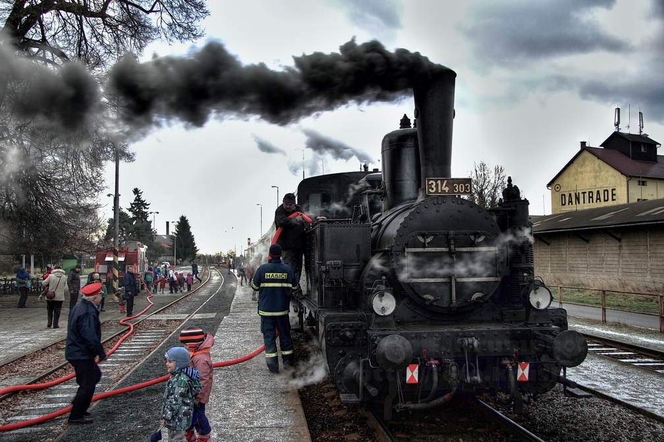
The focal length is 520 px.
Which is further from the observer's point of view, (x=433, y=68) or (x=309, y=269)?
(x=309, y=269)

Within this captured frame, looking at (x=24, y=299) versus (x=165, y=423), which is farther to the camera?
(x=24, y=299)

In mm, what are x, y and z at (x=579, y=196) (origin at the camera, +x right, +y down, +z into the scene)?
(16166, -1593, 33906)

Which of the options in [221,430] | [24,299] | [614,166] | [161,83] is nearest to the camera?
[221,430]

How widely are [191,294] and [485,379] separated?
21.6 metres

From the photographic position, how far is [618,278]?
57.2 feet

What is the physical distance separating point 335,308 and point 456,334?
1.40m

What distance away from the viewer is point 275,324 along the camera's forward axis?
269 inches

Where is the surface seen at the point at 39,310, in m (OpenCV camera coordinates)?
(-9.37, 2.87, 16.59)

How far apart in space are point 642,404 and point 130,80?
6.87 metres

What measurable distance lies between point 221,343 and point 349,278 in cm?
459

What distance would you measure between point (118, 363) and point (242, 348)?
1993mm

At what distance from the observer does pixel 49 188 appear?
1504 centimetres

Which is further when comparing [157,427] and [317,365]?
[317,365]

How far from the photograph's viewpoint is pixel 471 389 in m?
4.89

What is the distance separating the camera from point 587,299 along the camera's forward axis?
1752 cm

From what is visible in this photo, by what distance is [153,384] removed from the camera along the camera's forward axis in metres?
6.55

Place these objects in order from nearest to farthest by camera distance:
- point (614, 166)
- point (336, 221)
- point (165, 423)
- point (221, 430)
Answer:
point (165, 423) < point (221, 430) < point (336, 221) < point (614, 166)

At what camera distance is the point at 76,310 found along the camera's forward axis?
5367 mm

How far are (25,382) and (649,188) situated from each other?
33.8 m

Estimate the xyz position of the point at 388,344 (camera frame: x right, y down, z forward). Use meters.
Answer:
(0.49, 1.07, 4.49)

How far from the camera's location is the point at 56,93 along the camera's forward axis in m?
6.04

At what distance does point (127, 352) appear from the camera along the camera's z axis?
30.8ft
